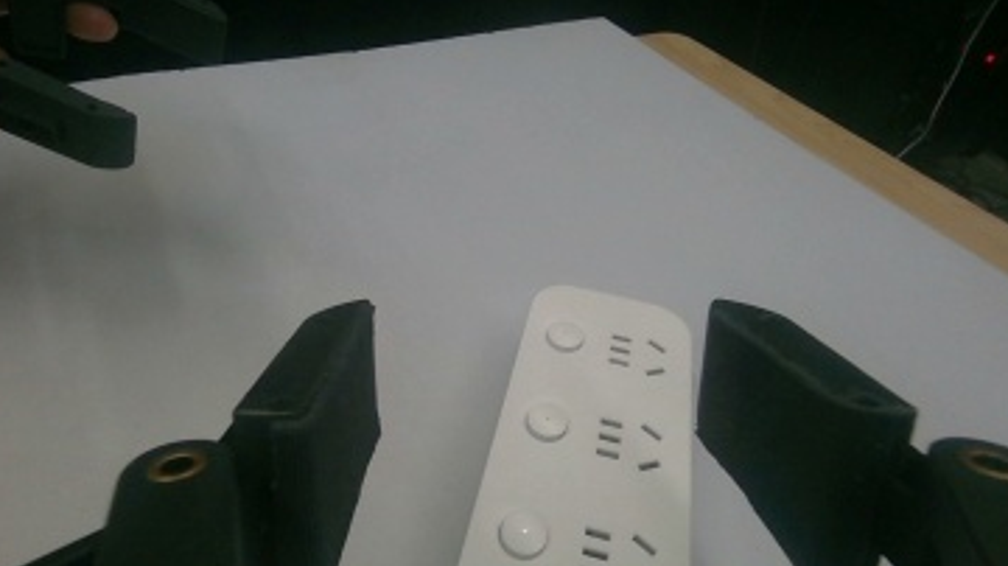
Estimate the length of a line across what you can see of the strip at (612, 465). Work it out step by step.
Real size ~ 6.9 cm
Edge pixels: (489, 463), (690, 467)
Size in the image = sqrt((690 - 489)**2 + (467 - 463)**2) = 201 px
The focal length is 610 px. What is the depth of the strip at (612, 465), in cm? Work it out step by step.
Distance = focal length * real size / size in the image = 610 * 6.9 / 201 = 20.9 cm
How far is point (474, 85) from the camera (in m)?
0.47
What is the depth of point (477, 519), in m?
0.19
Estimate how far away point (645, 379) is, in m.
0.23
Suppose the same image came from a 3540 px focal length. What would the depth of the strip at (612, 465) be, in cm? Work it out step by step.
Distance = focal length * real size / size in the image = 3540 * 6.9 / 201 = 121.5 cm
